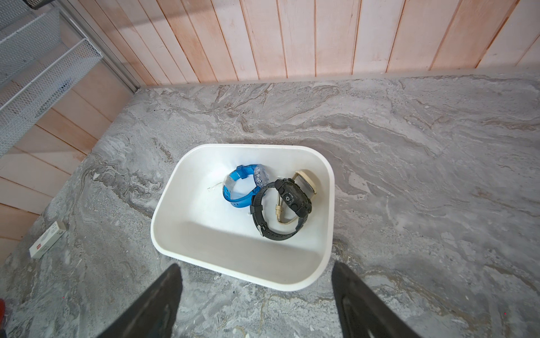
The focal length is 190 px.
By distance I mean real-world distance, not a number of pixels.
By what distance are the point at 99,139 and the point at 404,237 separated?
0.757 meters

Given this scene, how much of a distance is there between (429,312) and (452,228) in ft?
0.309

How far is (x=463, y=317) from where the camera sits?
191 mm

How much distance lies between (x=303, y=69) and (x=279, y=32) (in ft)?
0.298

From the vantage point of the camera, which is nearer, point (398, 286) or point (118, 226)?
point (398, 286)

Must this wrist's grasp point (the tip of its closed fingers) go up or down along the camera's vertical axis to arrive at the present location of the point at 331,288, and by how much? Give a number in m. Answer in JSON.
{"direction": "down", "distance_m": 0.089}

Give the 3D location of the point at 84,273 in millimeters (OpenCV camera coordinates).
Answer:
(-321, 185, 349)

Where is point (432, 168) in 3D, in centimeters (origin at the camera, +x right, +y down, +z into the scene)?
(24.4, 0.2, 26.4)

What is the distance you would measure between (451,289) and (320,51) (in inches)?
16.02

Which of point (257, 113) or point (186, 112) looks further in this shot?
point (186, 112)

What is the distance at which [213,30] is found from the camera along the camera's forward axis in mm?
440

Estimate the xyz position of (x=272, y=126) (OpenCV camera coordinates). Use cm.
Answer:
(2.9, -7.7, 38.9)

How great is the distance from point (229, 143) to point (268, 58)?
21.5 centimetres

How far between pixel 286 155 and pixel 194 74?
42.5 cm

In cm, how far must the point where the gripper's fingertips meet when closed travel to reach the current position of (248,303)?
19.7

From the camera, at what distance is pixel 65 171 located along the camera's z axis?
0.534 metres

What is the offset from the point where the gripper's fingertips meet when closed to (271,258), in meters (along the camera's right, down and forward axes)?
(0.016, 0.067, 0.163)

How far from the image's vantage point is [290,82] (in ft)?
1.449

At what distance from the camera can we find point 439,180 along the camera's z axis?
0.254m

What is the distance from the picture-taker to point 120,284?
31.8cm

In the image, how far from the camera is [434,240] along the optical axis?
22.5 cm

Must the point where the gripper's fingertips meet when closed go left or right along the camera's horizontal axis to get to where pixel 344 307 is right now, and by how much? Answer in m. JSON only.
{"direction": "right", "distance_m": 0.037}

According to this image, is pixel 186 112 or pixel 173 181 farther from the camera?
pixel 186 112

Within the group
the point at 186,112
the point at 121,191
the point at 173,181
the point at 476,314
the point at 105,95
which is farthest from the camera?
the point at 105,95

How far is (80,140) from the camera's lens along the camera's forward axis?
550 millimetres

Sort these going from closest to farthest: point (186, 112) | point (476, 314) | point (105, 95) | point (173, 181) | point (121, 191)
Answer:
point (476, 314), point (173, 181), point (121, 191), point (186, 112), point (105, 95)

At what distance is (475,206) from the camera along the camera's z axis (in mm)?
230
